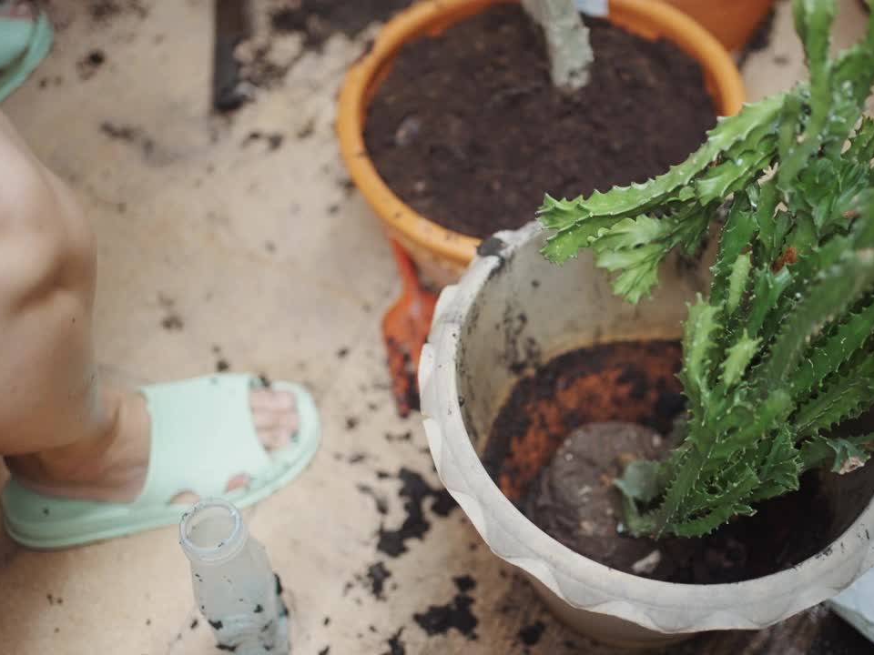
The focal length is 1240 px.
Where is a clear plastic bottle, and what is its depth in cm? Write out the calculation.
Pixel: (233, 580)
Edge pixels: (198, 502), (266, 654)
Size in the image = √((266 − 198)² + (654 − 502)²) = 167 px
Real size ≈ 10.3 cm
Distance = focal length × real size / size in the image = 1240 × 10.3 / 167 = 76.5 cm
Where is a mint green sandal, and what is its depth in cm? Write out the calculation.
Pixel: (177, 465)
Edge pixels: (11, 535), (314, 405)
Size in the image = √((314 − 11)² + (535 − 405)²) = 330 px
Real size ≈ 24.0 cm
Distance = focal length × real size / size in the image = 1240 × 24.0 / 330 = 90.2 cm
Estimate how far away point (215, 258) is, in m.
1.034
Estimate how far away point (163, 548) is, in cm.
88.8
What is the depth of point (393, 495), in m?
0.919
